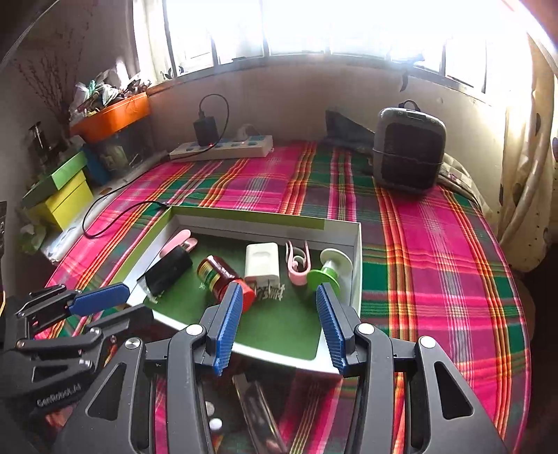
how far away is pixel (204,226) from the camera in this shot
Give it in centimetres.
27.3
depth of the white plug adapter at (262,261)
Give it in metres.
0.204
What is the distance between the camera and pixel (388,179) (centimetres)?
30.3
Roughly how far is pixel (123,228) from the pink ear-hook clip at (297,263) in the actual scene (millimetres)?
309
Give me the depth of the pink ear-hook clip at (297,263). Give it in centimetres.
20.4
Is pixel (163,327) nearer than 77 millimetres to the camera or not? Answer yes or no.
No
